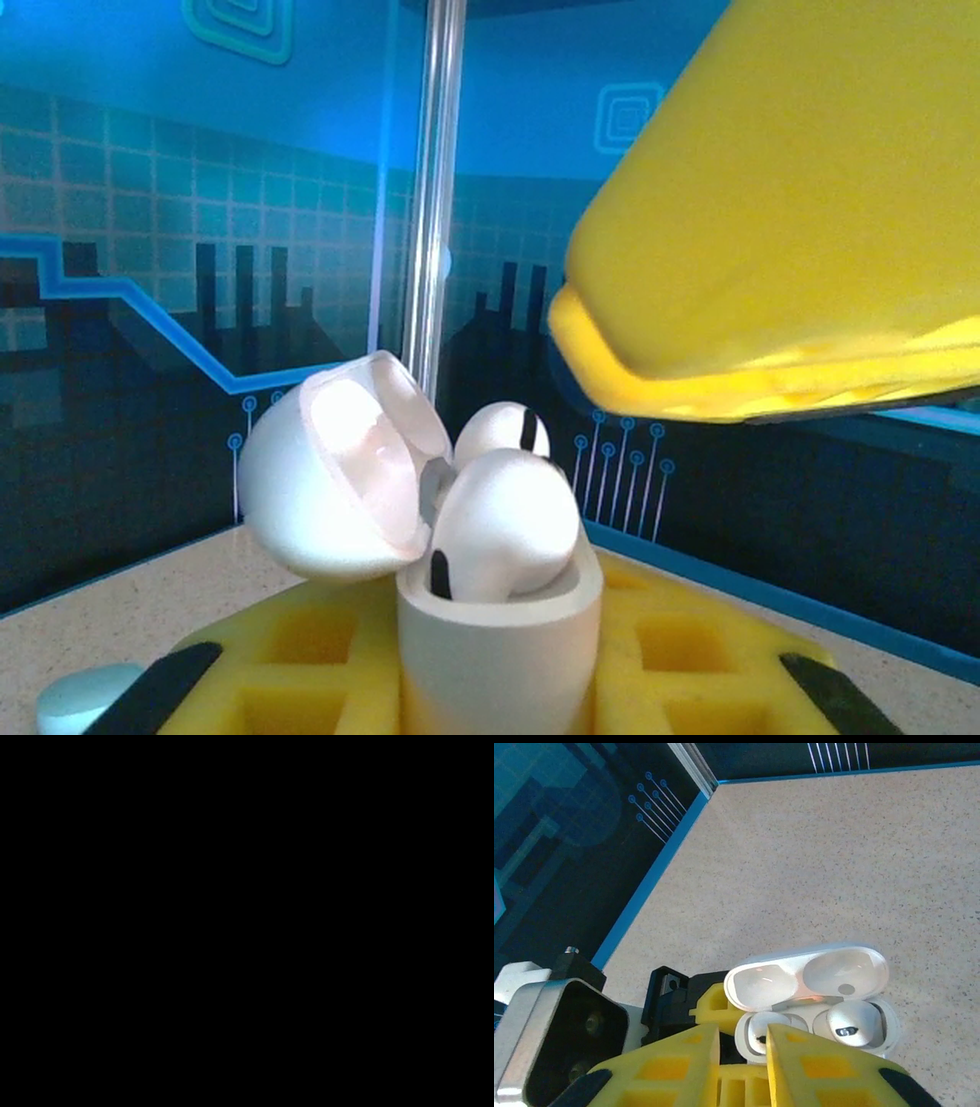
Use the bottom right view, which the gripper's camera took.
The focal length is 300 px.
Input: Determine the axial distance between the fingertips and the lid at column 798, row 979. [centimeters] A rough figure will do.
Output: ~2 cm
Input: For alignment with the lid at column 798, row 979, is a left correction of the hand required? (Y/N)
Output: N
